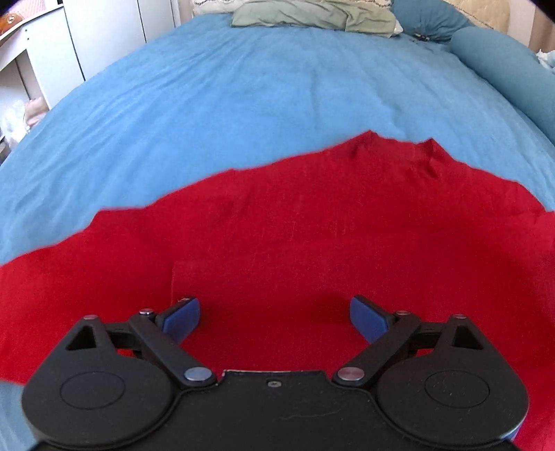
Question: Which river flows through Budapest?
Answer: The Danube

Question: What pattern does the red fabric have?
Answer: None, it's plain

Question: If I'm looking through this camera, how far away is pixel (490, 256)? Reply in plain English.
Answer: 16.8 cm or so.

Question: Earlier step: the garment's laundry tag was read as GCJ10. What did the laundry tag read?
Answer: The laundry tag read GCJ10.

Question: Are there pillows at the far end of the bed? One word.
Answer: Yes

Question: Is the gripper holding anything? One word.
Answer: No

